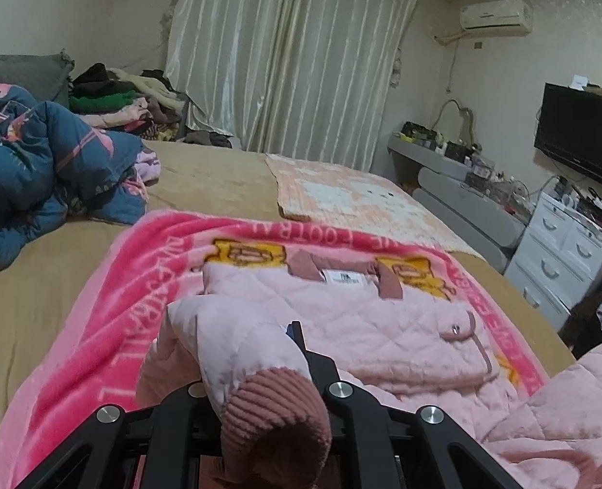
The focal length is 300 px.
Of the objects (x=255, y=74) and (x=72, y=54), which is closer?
(x=72, y=54)

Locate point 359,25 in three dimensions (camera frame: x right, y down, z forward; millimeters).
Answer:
(619, -2104, 2265)

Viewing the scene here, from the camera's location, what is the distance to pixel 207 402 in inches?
2.55

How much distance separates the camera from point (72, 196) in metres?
0.61

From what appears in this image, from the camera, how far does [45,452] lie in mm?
159

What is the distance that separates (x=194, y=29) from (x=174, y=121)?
0.93 metres

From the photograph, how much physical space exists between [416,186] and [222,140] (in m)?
1.77

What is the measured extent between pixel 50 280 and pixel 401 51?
3.29m

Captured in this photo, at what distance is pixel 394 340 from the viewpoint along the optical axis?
15.64 inches

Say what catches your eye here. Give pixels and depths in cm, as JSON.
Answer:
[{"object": "pink blanket", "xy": [114, 312], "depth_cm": 39.8}, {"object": "pink quilted jacket", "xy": [365, 321], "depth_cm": 41.8}]

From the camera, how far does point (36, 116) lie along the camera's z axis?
448mm

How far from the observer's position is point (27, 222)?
50.3 centimetres

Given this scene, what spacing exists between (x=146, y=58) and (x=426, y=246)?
2.76m

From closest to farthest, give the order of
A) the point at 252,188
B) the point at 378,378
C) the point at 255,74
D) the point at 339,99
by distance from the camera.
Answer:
the point at 378,378 < the point at 252,188 < the point at 255,74 < the point at 339,99

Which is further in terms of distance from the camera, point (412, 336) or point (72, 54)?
point (72, 54)

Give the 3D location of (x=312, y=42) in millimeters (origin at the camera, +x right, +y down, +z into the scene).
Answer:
(154, -1853, 2289)

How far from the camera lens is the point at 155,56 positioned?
210.0 centimetres

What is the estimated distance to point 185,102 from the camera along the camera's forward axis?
2.27m
